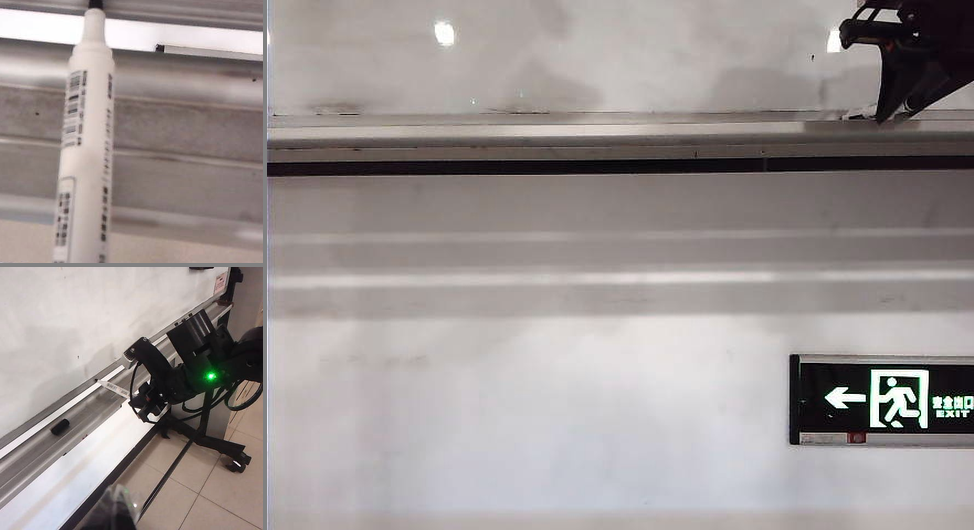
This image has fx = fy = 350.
What is the Euclidean distance between the spot at (x=35, y=16) and the tray located at (x=229, y=143), in cm?

My estimate is 8.4 centimetres.

What is the Euclidean distance between the marker located at (x=84, y=182) and the spot at (x=43, y=127), in cm?

My estimate is 4.5 centimetres.

What is the Euclidean distance between the spot at (x=190, y=134) and the spot at (x=235, y=119), in cm?

My estimate is 1.9 centimetres.

What is the Euclidean distance between the spot at (x=153, y=156) and the spot at (x=22, y=133), in cm?

My estimate is 4.8 centimetres.

